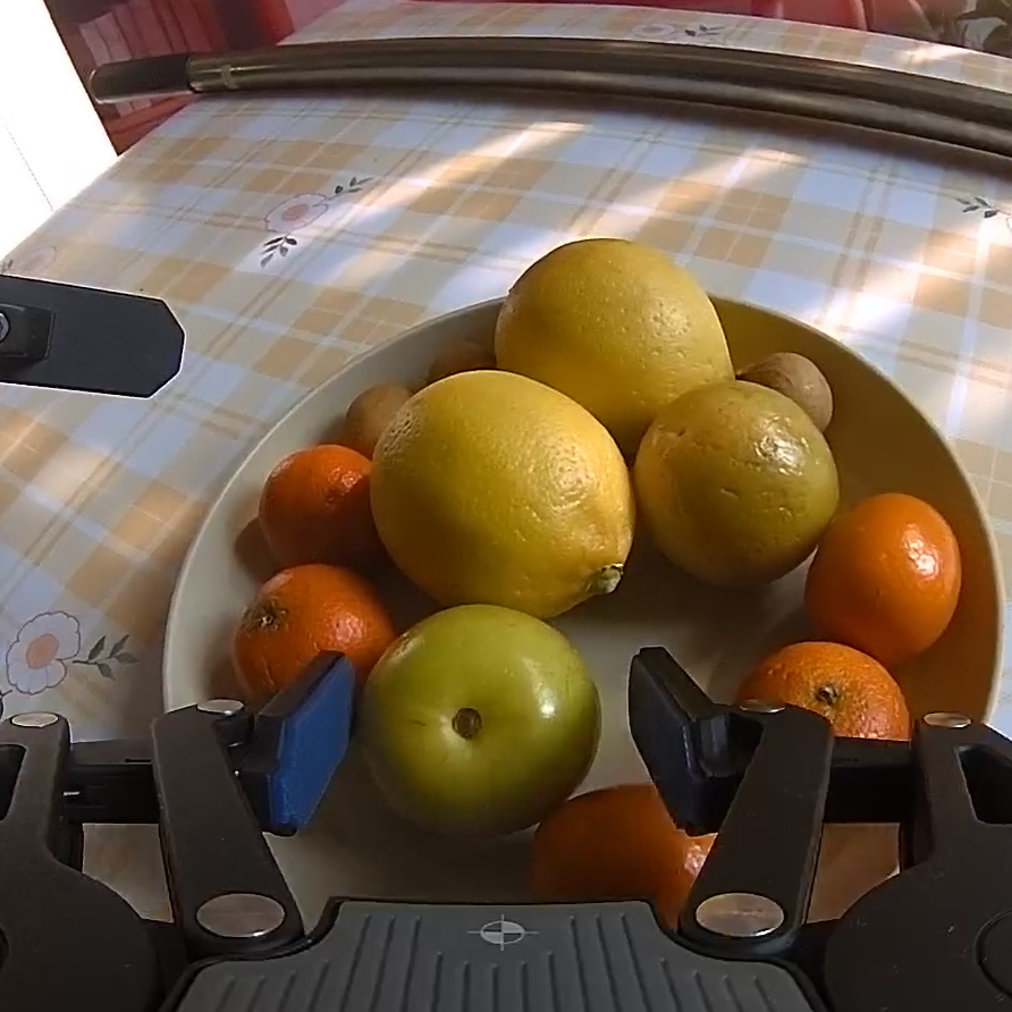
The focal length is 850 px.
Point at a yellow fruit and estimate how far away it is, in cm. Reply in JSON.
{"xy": [503, 491], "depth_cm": 17.2}
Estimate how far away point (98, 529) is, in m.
0.264
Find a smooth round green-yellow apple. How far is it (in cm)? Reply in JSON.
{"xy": [477, 733], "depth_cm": 12.9}
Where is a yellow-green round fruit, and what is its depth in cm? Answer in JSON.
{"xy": [735, 477], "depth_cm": 17.1}
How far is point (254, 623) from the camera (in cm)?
18.4
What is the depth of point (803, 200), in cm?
30.1
